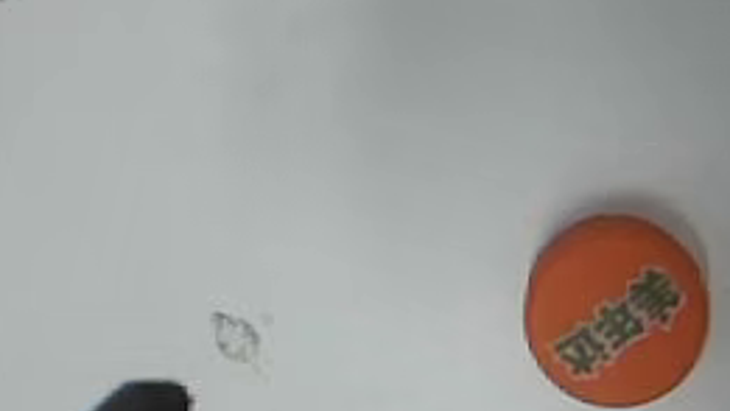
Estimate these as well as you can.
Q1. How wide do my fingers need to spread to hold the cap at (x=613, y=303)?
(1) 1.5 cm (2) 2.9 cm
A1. (2)

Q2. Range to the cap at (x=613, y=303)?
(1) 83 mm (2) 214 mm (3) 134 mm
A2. (2)

